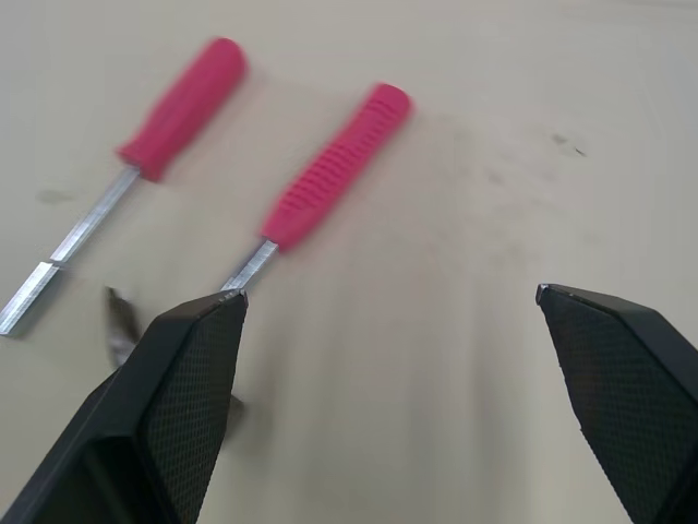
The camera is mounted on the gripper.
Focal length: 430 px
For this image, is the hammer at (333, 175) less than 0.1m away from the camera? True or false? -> False.
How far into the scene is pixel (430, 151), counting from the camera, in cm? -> 21.2cm.
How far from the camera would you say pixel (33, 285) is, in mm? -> 188mm.
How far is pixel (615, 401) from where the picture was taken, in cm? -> 7.2cm.
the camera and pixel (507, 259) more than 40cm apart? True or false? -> False.
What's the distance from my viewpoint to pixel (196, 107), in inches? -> 8.4in.
